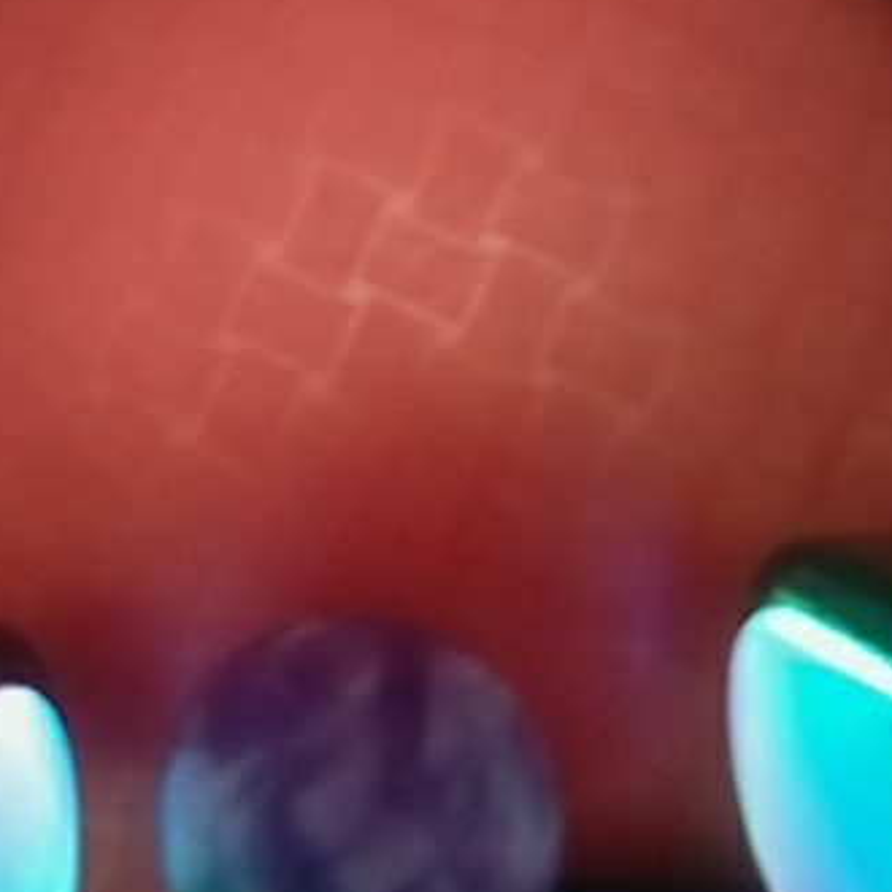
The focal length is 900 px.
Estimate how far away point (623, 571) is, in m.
0.07
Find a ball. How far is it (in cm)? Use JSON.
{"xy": [363, 828], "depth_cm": 4.8}
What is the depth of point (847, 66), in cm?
7.5
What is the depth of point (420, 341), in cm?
7.4
